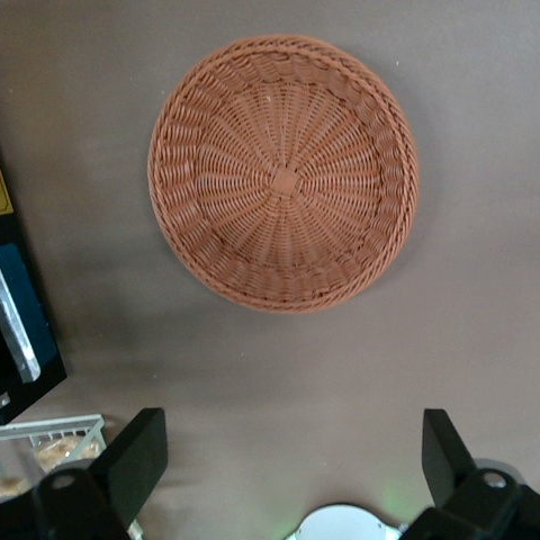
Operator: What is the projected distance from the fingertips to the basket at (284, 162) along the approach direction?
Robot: To be level with the basket at (284, 162), the gripper must still advance 14.2 inches.
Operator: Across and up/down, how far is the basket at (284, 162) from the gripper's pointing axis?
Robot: In the end effector's frame, pointing the fingers straight at the basket at (284, 162) calls for a shift of 1.5 inches left and 4.9 inches up.
